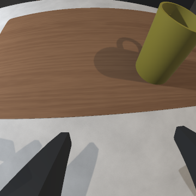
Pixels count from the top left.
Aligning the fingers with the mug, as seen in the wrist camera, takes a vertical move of 0.064 m up.
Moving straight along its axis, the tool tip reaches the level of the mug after 0.081 m.
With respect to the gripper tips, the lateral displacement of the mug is 0.060 m to the right.
